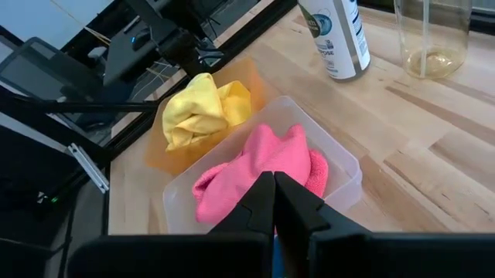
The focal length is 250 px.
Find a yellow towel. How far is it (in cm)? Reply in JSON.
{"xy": [205, 109], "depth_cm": 42.3}
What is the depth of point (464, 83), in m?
0.33
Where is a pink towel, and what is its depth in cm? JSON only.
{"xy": [272, 154], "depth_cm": 33.1}
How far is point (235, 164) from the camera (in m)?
0.35
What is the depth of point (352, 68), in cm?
40.7
